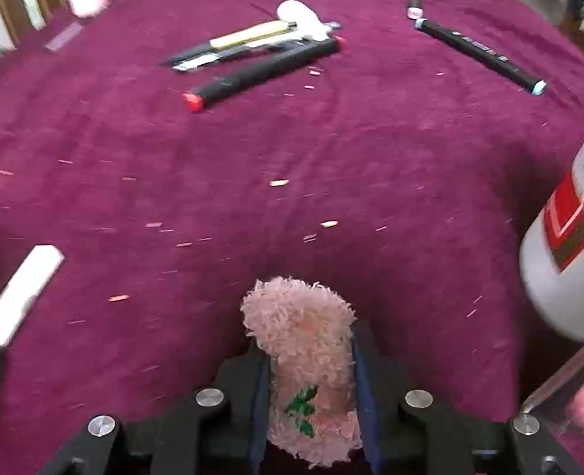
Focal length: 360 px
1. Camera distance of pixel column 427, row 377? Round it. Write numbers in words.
Five inches
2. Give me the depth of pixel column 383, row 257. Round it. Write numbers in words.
Seven inches
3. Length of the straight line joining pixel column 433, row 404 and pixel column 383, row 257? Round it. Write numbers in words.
Four inches
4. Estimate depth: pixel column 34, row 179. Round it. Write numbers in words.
Nine inches
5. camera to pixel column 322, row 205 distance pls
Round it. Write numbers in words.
Seven inches
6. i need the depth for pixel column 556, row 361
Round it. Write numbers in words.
Five inches
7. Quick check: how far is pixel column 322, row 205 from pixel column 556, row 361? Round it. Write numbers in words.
Six inches
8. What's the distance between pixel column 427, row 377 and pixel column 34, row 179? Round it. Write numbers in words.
Eleven inches
